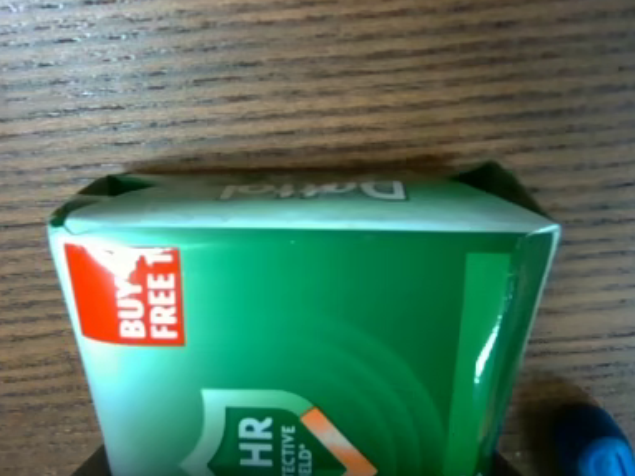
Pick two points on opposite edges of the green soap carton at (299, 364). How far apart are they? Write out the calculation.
True span ≈ 5.0 cm
Edges: (84, 371), (520, 357)
Span in pixels = √((520 - 84)² + (371 - 357)²) = 436 px
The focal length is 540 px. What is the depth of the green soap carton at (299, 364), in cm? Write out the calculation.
Depth = focal length · true span / span in pixels = 540 · 5.0 / 436 = 6.2 cm
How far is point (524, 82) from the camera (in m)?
0.074
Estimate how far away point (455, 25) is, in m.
0.071
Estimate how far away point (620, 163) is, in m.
0.078
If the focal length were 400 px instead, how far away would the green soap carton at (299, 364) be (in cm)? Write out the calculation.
Depth = focal length · true span / span in pixels = 400 · 5.0 / 436 = 4.6 cm
